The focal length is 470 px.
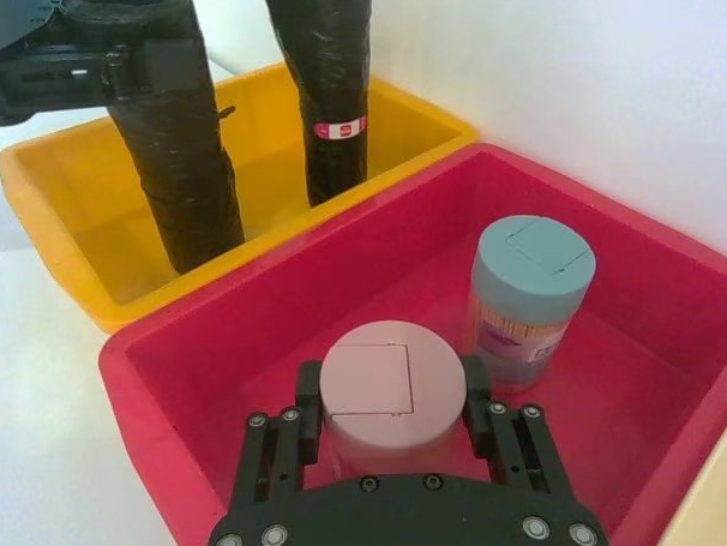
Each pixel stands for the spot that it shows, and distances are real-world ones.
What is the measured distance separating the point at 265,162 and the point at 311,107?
0.446 feet

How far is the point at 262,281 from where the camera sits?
21.7cm

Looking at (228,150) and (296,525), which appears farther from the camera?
(228,150)

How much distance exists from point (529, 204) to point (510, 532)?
0.22m

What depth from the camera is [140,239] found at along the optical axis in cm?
33.1

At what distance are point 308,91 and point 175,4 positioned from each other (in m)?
0.09

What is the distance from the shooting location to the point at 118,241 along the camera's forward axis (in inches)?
12.98

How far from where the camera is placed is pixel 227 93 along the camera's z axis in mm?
364

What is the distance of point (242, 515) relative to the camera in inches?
3.85

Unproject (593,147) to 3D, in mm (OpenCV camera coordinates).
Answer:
(132, -73, 267)

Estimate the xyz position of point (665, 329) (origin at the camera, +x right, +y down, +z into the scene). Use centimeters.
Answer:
(16.2, 3.0, 24.8)

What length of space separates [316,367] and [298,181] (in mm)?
256

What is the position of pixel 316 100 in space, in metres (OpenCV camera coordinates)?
(-0.028, -0.101, 0.274)

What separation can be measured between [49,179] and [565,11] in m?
0.32

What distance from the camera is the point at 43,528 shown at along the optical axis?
0.686 feet

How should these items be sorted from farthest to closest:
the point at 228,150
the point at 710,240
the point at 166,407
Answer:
the point at 228,150 → the point at 710,240 → the point at 166,407

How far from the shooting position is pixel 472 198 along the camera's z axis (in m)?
0.31

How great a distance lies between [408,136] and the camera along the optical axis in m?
0.35

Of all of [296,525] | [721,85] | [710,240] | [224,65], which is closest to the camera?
[296,525]

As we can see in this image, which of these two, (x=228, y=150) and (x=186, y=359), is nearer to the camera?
(x=186, y=359)

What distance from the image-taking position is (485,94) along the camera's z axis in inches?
11.95

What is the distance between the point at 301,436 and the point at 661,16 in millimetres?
240
